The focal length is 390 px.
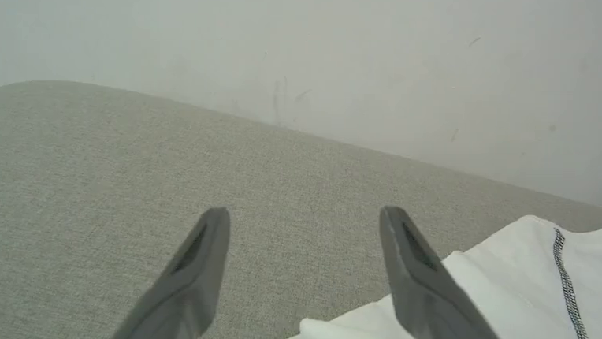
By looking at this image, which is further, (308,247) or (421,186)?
(421,186)

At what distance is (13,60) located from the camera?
0.585m

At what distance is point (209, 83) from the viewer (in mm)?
564

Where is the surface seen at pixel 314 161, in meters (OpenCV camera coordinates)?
(0.012, -0.007, 0.360)

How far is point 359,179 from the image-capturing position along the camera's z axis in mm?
345

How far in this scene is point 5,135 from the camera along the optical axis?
311mm

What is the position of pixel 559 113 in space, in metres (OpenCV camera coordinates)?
(0.352, -0.075, 0.510)

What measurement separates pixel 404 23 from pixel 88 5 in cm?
42.1

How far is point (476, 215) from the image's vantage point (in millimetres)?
329

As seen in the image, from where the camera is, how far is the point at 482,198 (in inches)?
14.38

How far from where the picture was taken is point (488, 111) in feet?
1.716

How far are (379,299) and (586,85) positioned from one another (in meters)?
0.457

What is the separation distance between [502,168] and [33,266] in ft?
1.865

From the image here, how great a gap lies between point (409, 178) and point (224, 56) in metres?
0.315

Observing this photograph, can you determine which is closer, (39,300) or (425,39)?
(39,300)

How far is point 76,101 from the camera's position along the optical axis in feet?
1.286

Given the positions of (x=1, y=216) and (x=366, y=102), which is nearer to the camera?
(x=1, y=216)

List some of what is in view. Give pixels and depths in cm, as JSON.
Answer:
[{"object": "pale wall", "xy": [321, 7], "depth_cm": 48.6}]
